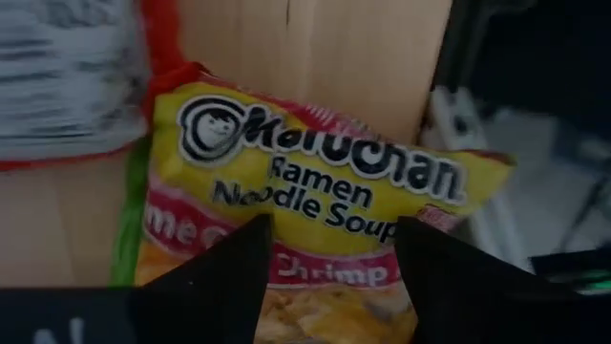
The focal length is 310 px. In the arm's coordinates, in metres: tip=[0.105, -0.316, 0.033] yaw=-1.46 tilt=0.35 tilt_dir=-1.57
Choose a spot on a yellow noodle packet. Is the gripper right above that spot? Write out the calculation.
Yellow noodle packet: at (325, 186)
Where the gripper would land: (336, 229)
Offset right in the picture ≈ -0.005 m
Offset up in the picture ≈ 0.018 m
Picture right, in the arm's axes = (cos(yaw), sin(yaw)) = (cos(-1.46), sin(-1.46)) = (0.111, -0.994)
Picture up, in the arm's axes = (-sin(yaw), cos(yaw)) = (0.994, 0.111)
Move = offset right × picture right + offset up × picture up = -0.005 × (0.111, -0.994) + 0.018 × (0.994, 0.111) = (0.017, 0.007) m
New position = tip + move = (0.105, -0.316) + (0.017, 0.007) = (0.122, -0.309) m
Distance to move = √(0.017² + 0.007²) = 0.018 m
Lined up (within 0.02 m)? 0.018 < 0.02, so yes
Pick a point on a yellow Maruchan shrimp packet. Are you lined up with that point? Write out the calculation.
Yellow Maruchan shrimp packet: at (315, 220)
Where the gripper would land: (336, 229)
Offset right in the picture ≈ -0.007 m
Offset up in the picture ≈ 0.006 m
Picture right, in the arm's axes = (cos(yaw), sin(yaw)) = (cos(-1.46), sin(-1.46)) = (0.111, -0.994)
Picture up, in the arm's axes = (-sin(yaw), cos(yaw)) = (0.994, 0.111)
Move = offset right × picture right + offset up × picture up = -0.007 × (0.111, -0.994) + 0.006 × (0.994, 0.111) = (0.005, 0.008) m
New position = tip + move = (0.105, -0.316) + (0.005, 0.008) = (0.110, -0.308) m
Distance to move = √(0.005² + 0.008²) = 0.009 m
Lined up (within 0.02 m)? 0.009 < 0.02, so yes
